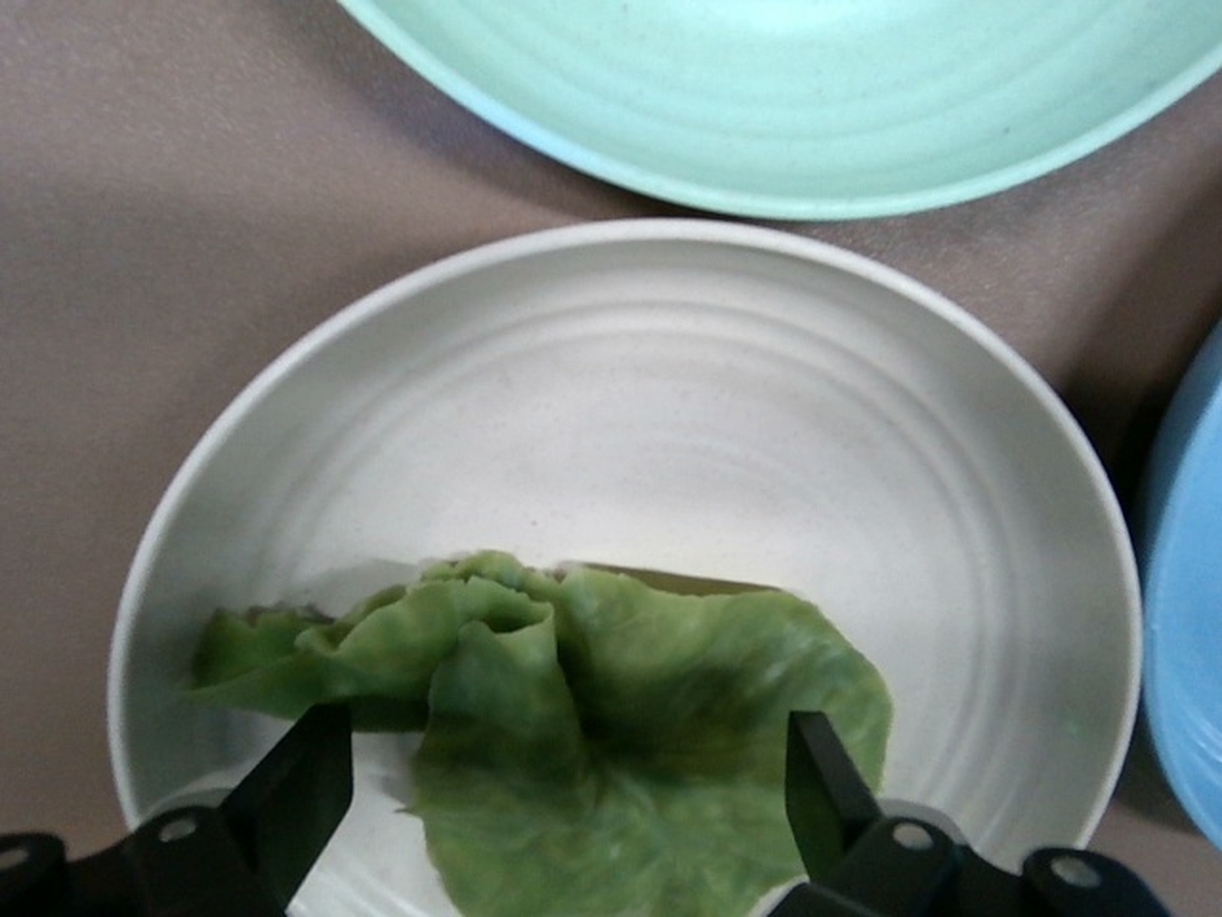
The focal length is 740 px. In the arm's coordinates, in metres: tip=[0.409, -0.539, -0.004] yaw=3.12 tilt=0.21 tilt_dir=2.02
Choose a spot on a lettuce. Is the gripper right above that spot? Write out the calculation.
Lettuce: at (600, 711)
Where the gripper would land: (570, 746)
Error right in the image ≈ 0.007 m
Error up in the image ≈ 0.016 m
Image right, in the arm's axes = (cos(yaw), sin(yaw)) = (cos(3.12), sin(3.12)) = (-1.000, 0.022)
Image up, in the arm's axes = (-sin(yaw), cos(yaw)) = (-0.022, -1.000)
Move = error right · image right + error up · image up = 0.007 · (-1.000, 0.022) + 0.016 · (-0.022, -1.000) = (-0.007, -0.016) m
Goal = tip + move = (0.409, -0.539) + (-0.007, -0.016) = (0.402, -0.555) m
Length of the move = √((-0.007)² + (-0.016)²) = 0.017 m
Lined up (within 0.02 m)? 0.017 < 0.02, so yes
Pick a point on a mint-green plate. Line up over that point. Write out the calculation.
Mint-green plate: at (791, 109)
Where the gripper would land: (570, 746)
Error right in the image ≈ 0.042 m
Error up in the image ≈ 0.128 m
Image right, in the arm's axes = (cos(yaw), sin(yaw)) = (cos(3.12), sin(3.12)) = (-1.000, 0.022)
Image up, in the arm's axes = (-sin(yaw), cos(yaw)) = (-0.022, -1.000)
Move = error right · image right + error up · image up = 0.042 · (-1.000, 0.022) + 0.128 · (-0.022, -1.000) = (-0.045, -0.127) m
Goal = tip + move = (0.409, -0.539) + (-0.045, -0.127) = (0.364, -0.666) m
Length of the move = √((-0.045)² + (-0.127)²) = 0.135 m
Lined up before the move (within 0.02 m)? 0.135 ≥ 0.02, so no
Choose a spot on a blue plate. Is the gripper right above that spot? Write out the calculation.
Blue plate: at (1180, 507)
Where the gripper would land: (570, 746)
Error right in the image ≈ 0.118 m
Error up in the image ≈ 0.057 m
Image right, in the arm's axes = (cos(yaw), sin(yaw)) = (cos(3.12), sin(3.12)) = (-1.000, 0.022)
Image up, in the arm's axes = (-sin(yaw), cos(yaw)) = (-0.022, -1.000)
Move = error right · image right + error up · image up = 0.118 · (-1.000, 0.022) + 0.057 · (-0.022, -1.000) = (-0.119, -0.054) m
Goal = tip + move = (0.409, -0.539) + (-0.119, -0.054) = (0.290, -0.593) m
Length of the move = √((-0.119)² + (-0.054)²) = 0.131 m
Lined up (within 0.02 m)? 0.131 ≥ 0.02, so no
